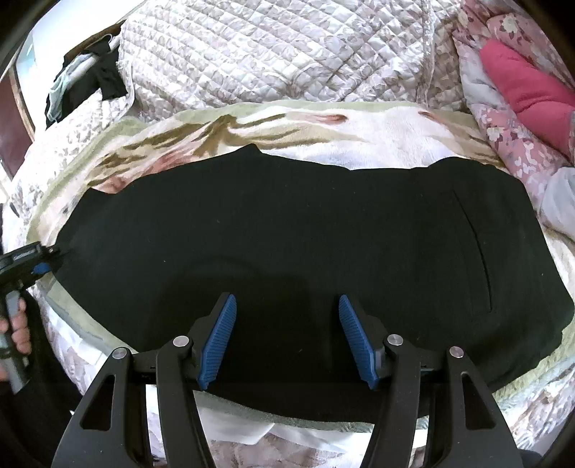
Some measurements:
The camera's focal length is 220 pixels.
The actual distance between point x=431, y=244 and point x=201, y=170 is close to 22cm.
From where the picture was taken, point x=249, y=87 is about 40cm away.
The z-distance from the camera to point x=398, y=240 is 13cm.
